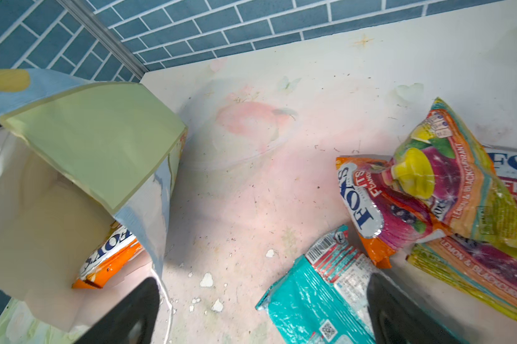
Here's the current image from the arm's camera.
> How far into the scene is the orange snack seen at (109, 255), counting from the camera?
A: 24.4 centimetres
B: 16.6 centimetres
A
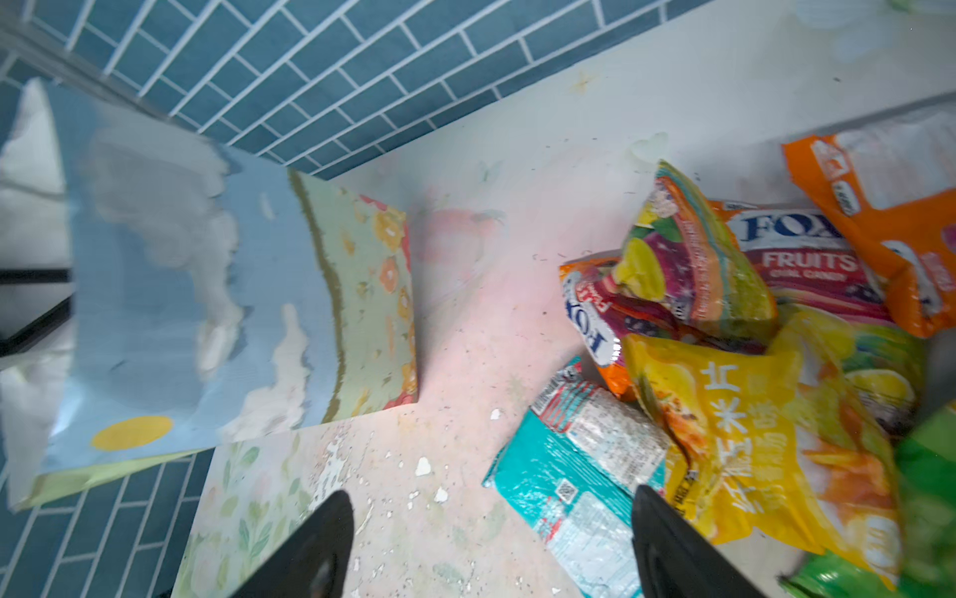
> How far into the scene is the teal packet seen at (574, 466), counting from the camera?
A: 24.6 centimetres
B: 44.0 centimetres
A
